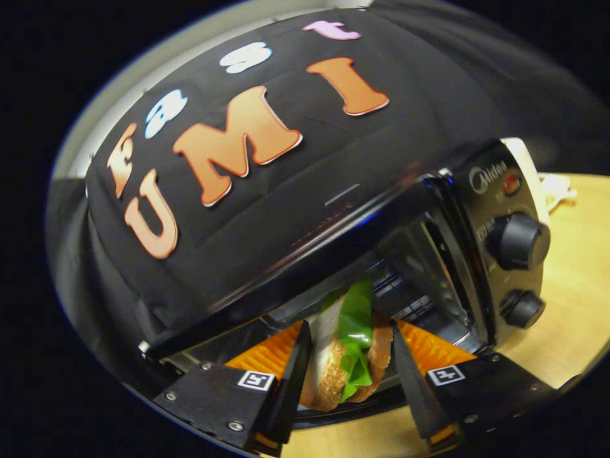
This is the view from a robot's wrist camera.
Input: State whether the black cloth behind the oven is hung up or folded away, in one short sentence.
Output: The black cloth is hung up behind the oven.
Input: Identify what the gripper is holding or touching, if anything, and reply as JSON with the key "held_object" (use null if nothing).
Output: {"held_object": "sandwich"}
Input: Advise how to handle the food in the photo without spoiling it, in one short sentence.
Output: Grip the sandwich gently from both sides so the bread isn't crushed and the filling stays in.
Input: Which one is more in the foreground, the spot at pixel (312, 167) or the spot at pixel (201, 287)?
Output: spot at pixel (312, 167)
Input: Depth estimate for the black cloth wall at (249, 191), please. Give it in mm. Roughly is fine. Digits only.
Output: 541
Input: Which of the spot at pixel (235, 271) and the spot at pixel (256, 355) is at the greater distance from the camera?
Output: spot at pixel (235, 271)
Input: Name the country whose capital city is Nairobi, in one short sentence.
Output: Nairobi is the capital of Kenya.
